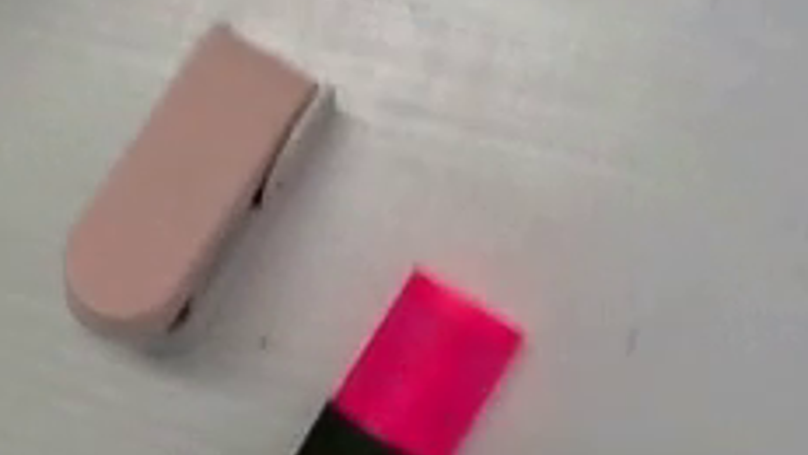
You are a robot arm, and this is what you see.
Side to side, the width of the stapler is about 25 millimeters.
